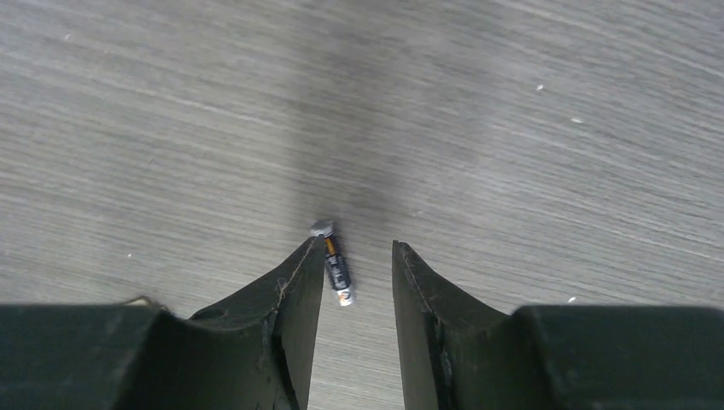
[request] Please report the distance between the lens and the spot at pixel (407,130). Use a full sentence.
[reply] The estimated depth of the spot at pixel (407,130) from the camera is 15.4 cm.
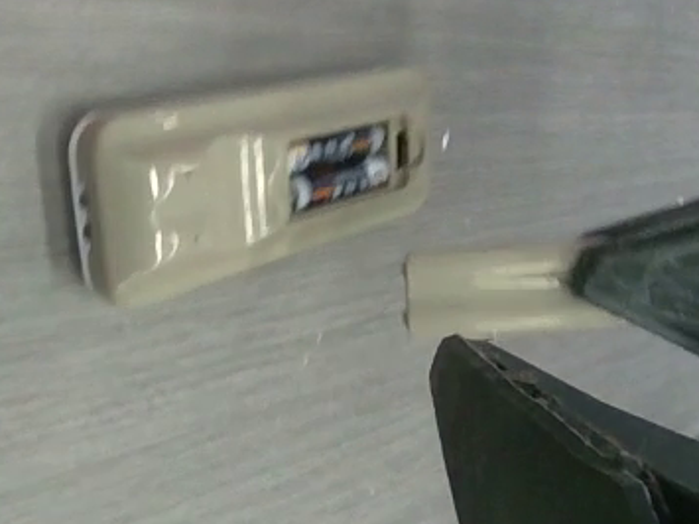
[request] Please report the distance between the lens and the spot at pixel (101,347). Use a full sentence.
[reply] The estimated depth of the spot at pixel (101,347) from the camera is 22.1 cm.
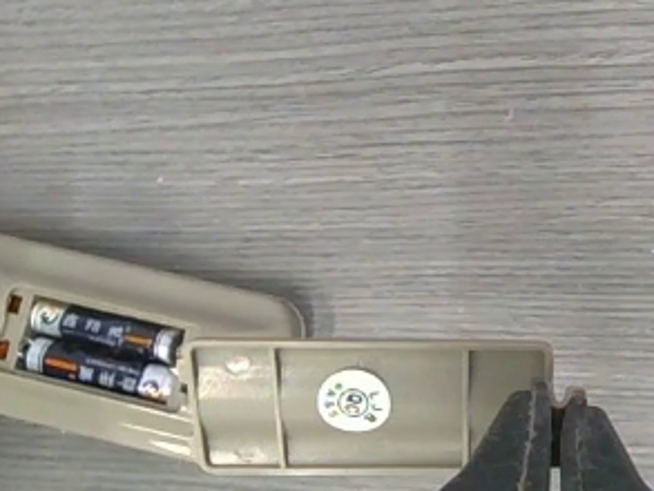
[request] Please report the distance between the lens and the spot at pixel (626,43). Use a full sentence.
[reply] The estimated depth of the spot at pixel (626,43) from the camera is 24.2 cm.
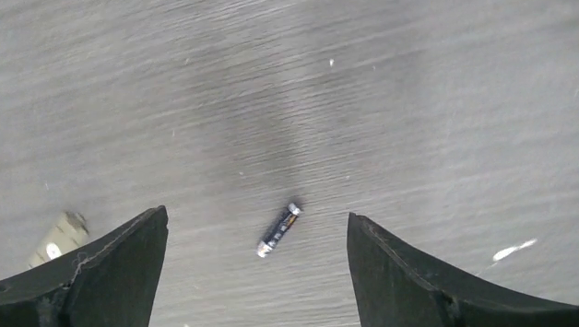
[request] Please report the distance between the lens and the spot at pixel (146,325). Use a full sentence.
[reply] The estimated depth of the spot at pixel (146,325) from the camera is 12.3 cm.
